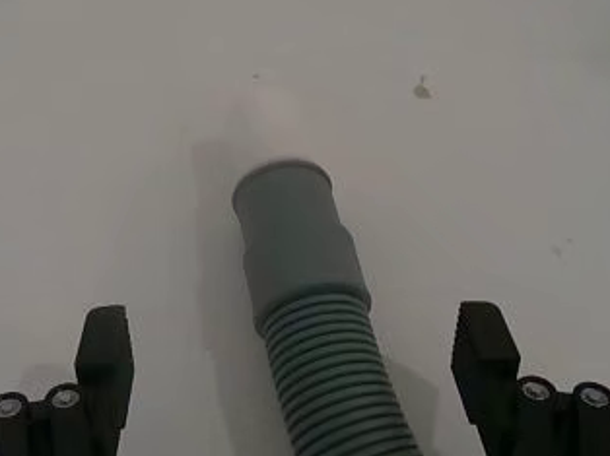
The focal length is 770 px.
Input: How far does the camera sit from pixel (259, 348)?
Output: The depth is 176 mm.
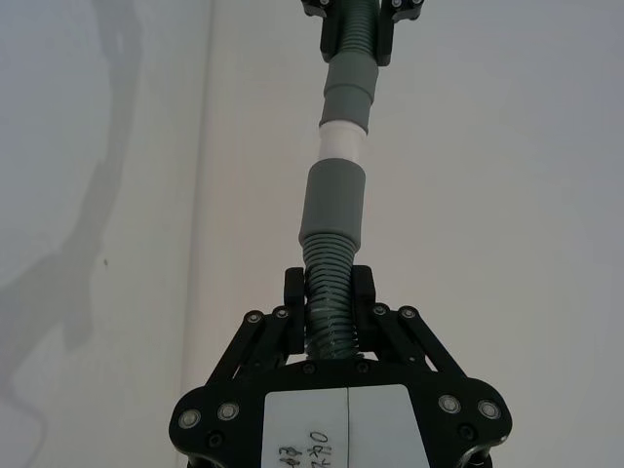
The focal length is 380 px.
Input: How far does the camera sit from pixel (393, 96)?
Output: The depth is 519 mm.
